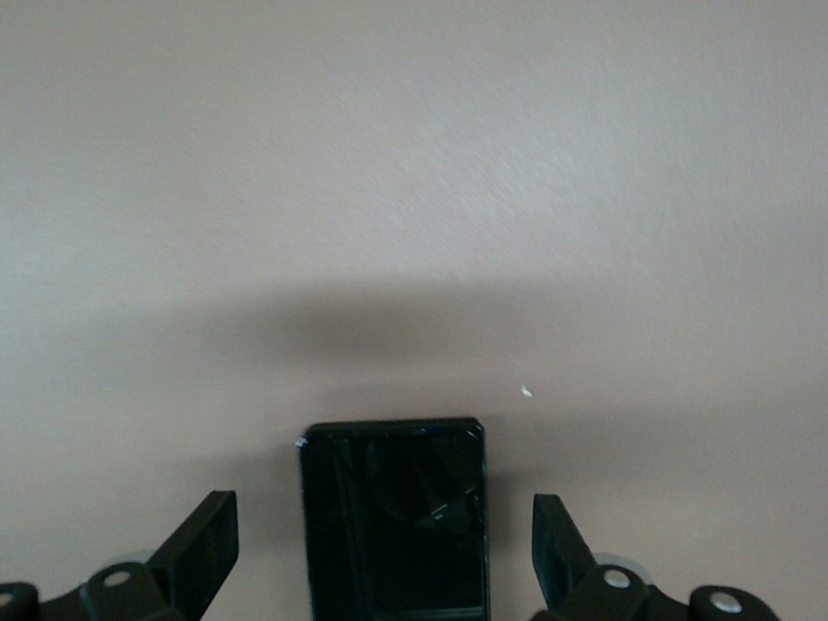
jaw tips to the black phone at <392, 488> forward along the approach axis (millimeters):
25
